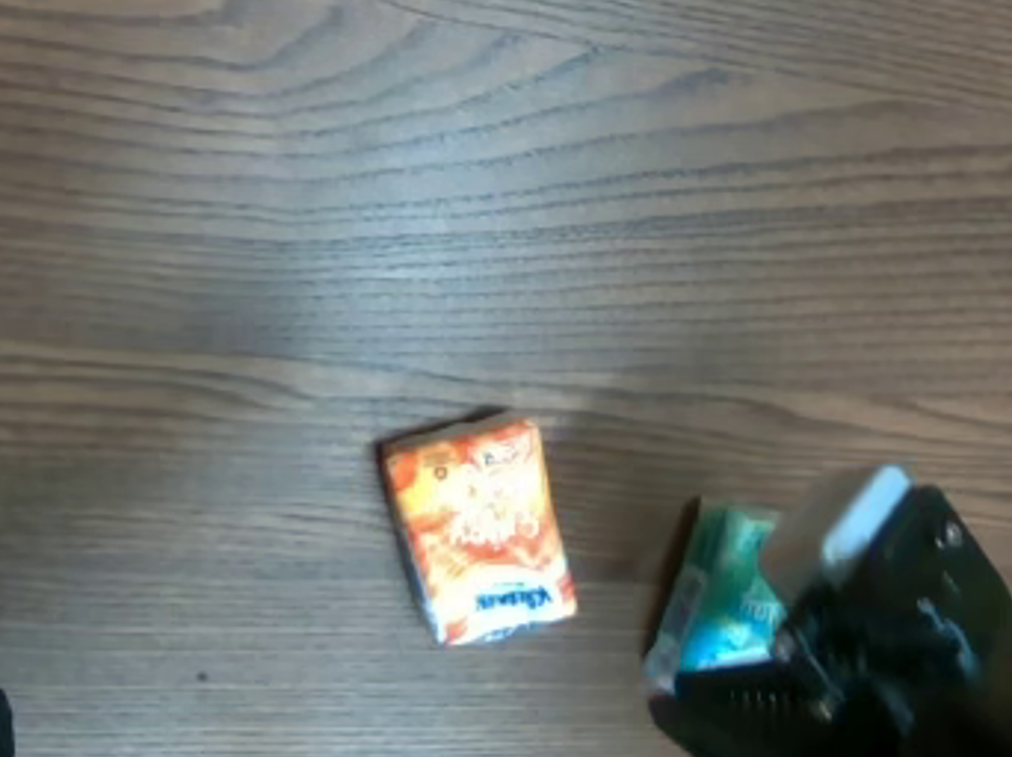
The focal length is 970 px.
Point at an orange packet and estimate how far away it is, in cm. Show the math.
Location: (466, 471)
Edges: (455, 426), (503, 633)
Apparent size = √((503 - 455)² + (633 - 426)²) = 212 px
Actual size ≈ 7.7 cm
Depth = focal length × actual size / apparent size = 970 × 7.7 / 212 = 35.2 cm
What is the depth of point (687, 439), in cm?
37.8
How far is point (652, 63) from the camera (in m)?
0.351
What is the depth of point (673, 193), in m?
0.361
